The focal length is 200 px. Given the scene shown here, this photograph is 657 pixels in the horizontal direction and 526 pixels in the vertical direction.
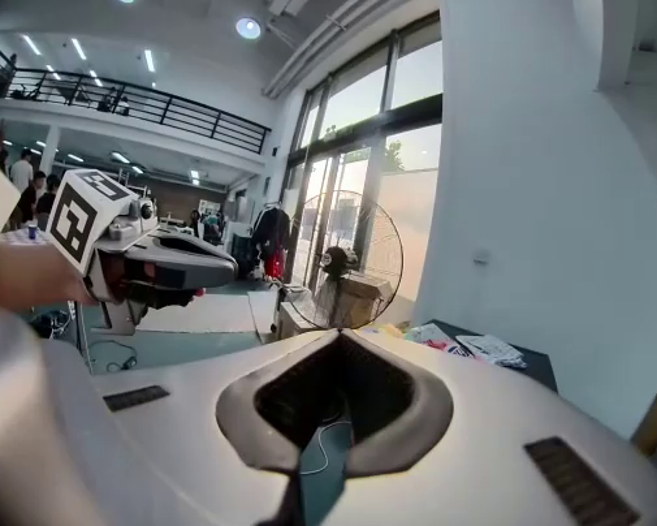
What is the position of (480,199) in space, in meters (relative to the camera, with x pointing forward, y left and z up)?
(0.985, -0.954, 0.373)

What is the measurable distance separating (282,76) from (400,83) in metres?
3.330

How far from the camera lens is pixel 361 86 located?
2348mm

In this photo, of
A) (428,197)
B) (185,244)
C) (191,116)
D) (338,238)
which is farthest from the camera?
(191,116)

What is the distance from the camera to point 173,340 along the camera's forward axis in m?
1.520

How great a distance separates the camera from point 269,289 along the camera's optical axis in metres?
3.279

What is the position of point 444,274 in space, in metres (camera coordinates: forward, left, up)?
(1.184, -0.763, -0.089)

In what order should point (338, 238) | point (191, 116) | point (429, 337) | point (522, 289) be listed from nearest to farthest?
point (429, 337) → point (522, 289) → point (338, 238) → point (191, 116)

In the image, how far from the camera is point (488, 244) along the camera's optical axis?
3.161 ft

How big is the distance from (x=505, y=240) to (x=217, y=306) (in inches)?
115.09

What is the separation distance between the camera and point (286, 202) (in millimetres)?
3737

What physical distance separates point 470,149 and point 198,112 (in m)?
5.292

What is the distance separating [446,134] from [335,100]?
278.3cm

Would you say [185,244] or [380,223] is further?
[380,223]

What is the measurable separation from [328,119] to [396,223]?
2525mm

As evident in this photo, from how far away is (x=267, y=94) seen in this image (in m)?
3.991

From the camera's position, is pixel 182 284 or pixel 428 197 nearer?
pixel 182 284

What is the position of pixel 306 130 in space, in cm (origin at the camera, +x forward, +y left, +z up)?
(358.5, 50.7, 276.8)

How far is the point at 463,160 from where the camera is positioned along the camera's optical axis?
1044 millimetres

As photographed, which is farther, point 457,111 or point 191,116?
point 191,116

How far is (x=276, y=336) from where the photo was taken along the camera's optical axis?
6.175 ft

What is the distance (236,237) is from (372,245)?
11.070 ft

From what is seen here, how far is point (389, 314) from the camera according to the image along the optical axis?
1895 mm
